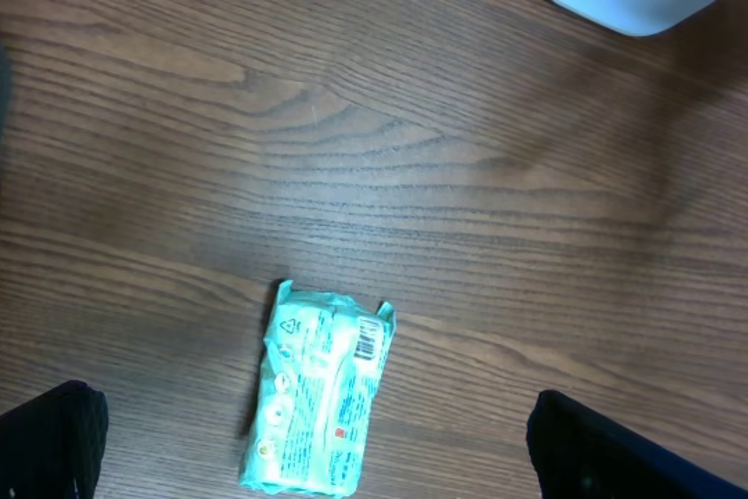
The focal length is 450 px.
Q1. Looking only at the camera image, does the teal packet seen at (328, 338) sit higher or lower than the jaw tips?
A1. higher

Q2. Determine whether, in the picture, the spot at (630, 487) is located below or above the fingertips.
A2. below

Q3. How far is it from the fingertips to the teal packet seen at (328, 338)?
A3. 174 millimetres

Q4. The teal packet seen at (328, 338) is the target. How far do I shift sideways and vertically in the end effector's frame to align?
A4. right 9 millimetres and down 93 millimetres

